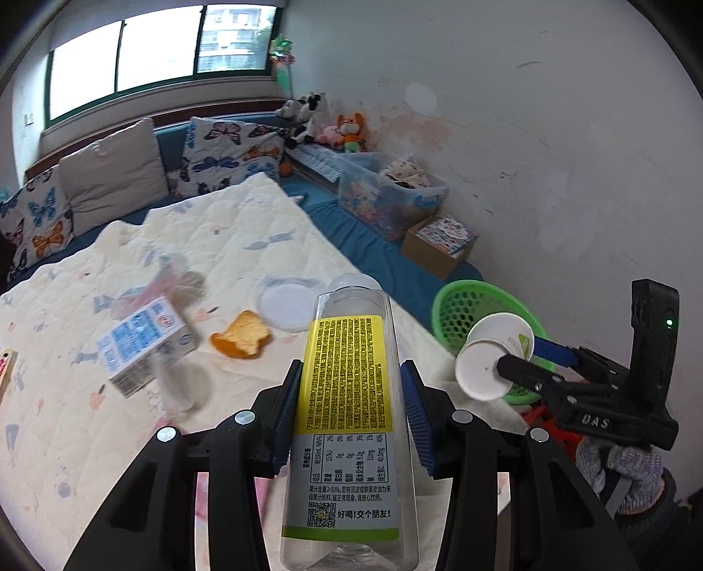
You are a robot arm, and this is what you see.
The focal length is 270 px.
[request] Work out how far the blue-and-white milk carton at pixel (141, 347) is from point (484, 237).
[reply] approx. 112.8 centimeters
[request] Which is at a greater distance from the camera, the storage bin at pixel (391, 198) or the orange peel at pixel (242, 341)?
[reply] the storage bin
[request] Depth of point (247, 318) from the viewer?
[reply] approx. 28.5 centimeters
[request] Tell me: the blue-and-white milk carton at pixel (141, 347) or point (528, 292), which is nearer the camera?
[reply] the blue-and-white milk carton at pixel (141, 347)
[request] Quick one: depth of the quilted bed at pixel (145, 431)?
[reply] approx. 18.4 centimeters
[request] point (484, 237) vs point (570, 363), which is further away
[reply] point (484, 237)
